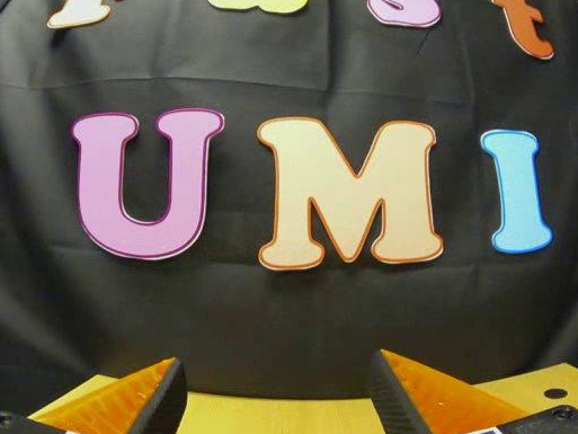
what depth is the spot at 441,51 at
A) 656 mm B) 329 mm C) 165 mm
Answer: A
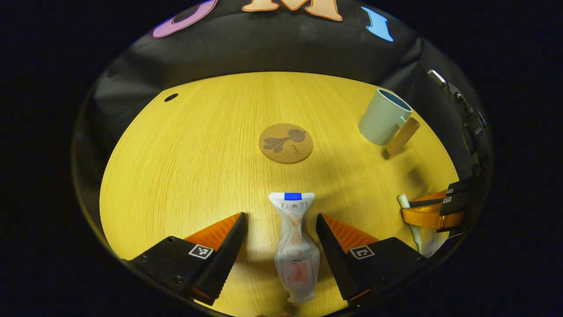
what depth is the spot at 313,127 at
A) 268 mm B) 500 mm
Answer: A
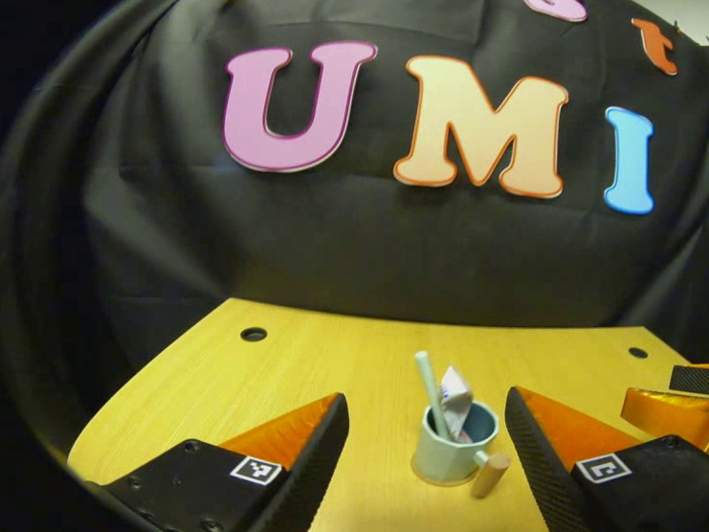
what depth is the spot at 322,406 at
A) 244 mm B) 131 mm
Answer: B
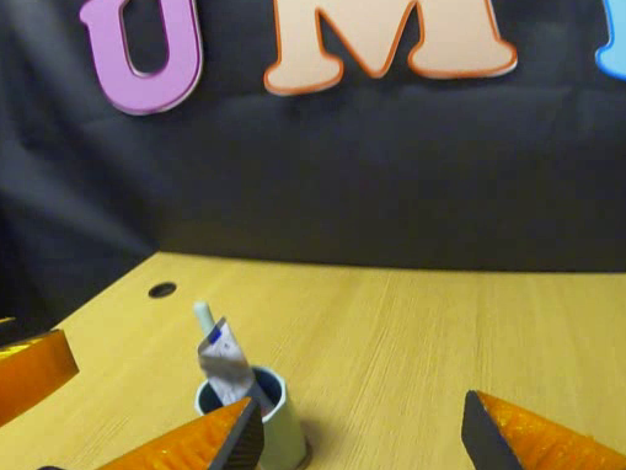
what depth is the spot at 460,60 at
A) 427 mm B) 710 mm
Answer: A
